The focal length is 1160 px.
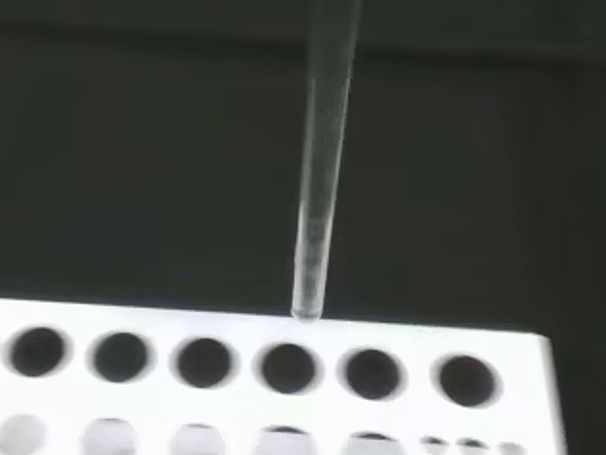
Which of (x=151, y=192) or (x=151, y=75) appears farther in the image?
(x=151, y=75)

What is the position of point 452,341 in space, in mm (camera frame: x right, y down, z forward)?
(53, 40, 422)

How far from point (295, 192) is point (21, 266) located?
13.7 centimetres

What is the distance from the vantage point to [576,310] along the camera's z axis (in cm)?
54.3

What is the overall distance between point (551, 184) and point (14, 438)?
12.40 inches

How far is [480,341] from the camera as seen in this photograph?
0.423 m

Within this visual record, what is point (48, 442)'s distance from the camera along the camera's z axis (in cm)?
38.1

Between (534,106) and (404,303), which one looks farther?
(534,106)

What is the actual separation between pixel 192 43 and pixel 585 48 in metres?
0.219

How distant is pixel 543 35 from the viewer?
66.5cm

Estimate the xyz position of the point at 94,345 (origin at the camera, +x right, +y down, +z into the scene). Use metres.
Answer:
(-0.073, 0.041, 0.409)

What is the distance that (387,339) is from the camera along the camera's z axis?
41.9 centimetres

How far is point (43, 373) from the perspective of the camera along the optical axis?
1.335 ft

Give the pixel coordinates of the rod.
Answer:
[333,56]

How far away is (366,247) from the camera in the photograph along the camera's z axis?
556 mm

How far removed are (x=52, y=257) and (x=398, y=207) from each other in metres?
0.168

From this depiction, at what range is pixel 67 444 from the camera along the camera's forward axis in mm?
382

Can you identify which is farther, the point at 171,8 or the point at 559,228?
the point at 171,8
